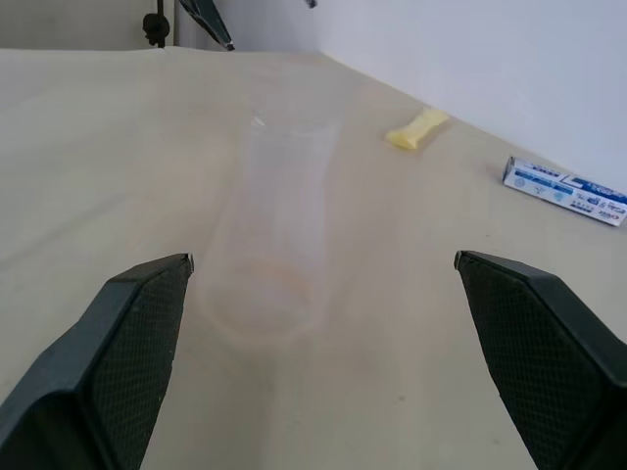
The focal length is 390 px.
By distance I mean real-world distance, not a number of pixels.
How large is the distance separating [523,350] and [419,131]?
0.59 metres

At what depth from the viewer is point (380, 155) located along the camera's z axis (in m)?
0.52

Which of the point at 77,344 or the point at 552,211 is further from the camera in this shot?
the point at 552,211

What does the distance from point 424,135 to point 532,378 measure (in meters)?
0.61

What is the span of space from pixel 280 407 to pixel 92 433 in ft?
0.52

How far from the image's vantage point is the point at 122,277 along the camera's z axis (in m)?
0.08

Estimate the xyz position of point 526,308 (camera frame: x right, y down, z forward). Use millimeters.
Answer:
(41, 14, 72)

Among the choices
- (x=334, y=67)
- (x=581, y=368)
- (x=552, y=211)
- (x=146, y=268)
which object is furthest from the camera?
(x=334, y=67)

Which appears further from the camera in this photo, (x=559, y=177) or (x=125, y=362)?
(x=559, y=177)

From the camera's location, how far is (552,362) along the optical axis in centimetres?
6.5

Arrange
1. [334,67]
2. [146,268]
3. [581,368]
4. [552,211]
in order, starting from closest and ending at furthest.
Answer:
1. [581,368]
2. [146,268]
3. [552,211]
4. [334,67]

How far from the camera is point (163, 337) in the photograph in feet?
0.26

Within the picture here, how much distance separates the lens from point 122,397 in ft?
0.20

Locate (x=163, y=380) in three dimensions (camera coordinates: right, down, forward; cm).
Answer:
(-3.0, 3.0, 7.9)

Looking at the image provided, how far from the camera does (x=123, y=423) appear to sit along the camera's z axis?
0.06 m

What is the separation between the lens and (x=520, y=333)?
0.240ft

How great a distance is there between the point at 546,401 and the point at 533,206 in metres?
0.52

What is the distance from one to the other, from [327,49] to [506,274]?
0.97m

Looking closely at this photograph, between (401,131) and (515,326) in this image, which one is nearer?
(515,326)

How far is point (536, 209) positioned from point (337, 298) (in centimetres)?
37.1

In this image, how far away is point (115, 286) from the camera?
7.3 cm

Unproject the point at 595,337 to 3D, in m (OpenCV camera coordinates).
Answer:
(0.046, 0.016, 0.061)

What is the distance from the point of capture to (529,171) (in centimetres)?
53.0
